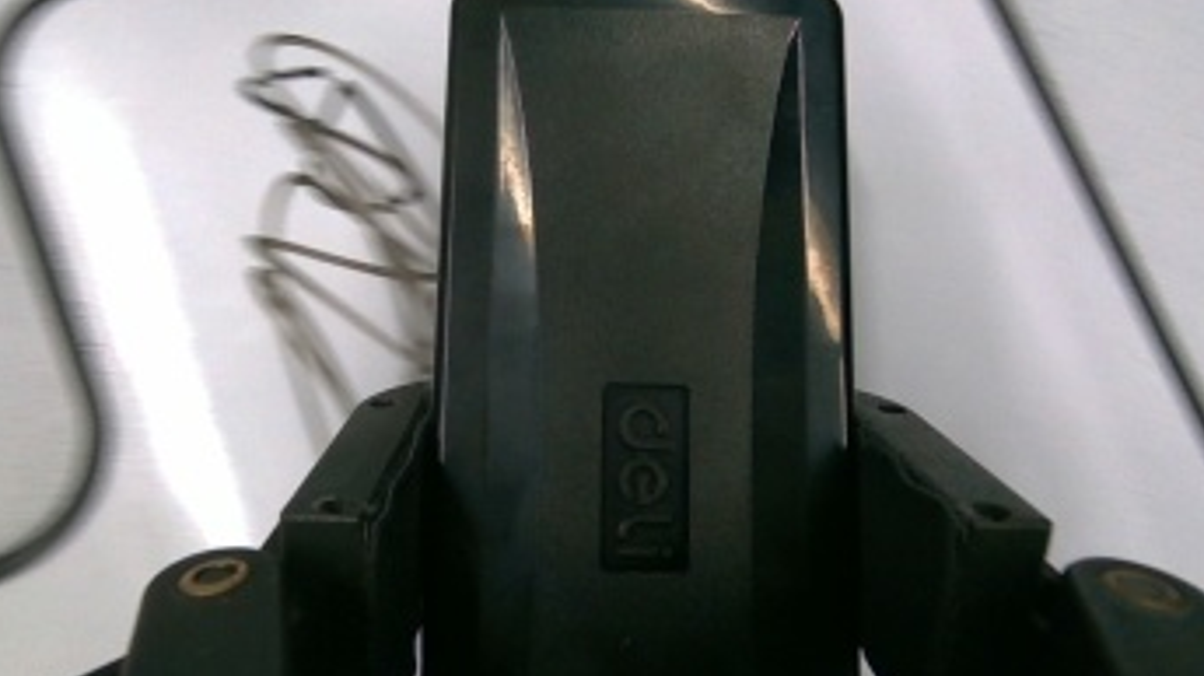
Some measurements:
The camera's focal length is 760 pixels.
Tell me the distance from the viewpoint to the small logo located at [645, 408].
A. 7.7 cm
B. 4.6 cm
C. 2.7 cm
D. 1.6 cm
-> A
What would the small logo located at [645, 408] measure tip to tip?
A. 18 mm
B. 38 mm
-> A
